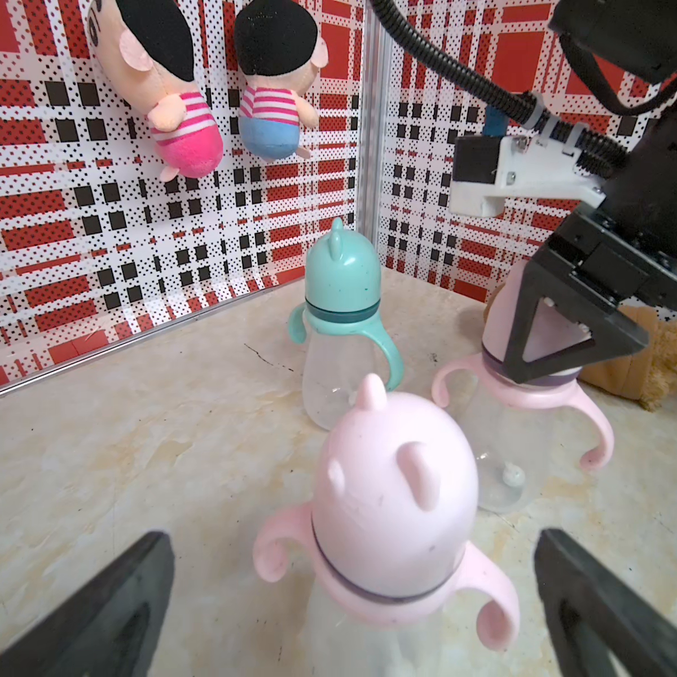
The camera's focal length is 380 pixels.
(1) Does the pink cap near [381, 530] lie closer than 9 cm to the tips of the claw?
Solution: Yes.
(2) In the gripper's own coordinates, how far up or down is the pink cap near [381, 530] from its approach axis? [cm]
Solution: down: 2.8
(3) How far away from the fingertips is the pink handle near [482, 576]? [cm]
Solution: 9.7
